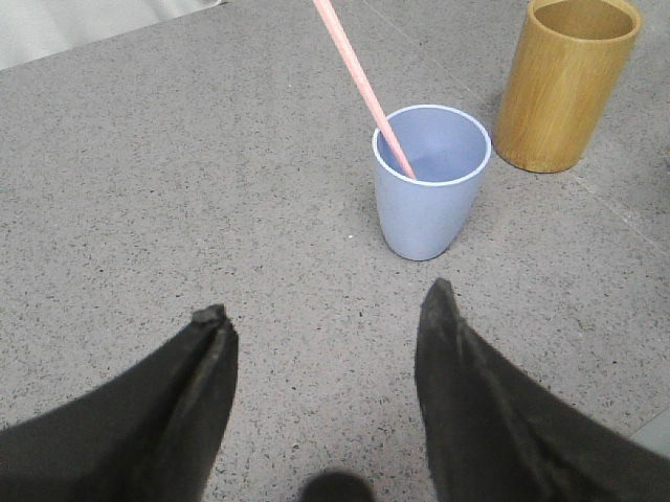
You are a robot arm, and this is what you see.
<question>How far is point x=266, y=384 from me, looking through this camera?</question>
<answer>~0.354 meters</answer>
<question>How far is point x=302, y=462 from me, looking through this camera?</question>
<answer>~0.322 meters</answer>
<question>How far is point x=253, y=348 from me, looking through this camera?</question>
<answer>~0.371 meters</answer>
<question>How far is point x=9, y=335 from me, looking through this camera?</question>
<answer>~0.386 meters</answer>
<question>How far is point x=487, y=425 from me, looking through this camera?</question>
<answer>~0.085 meters</answer>
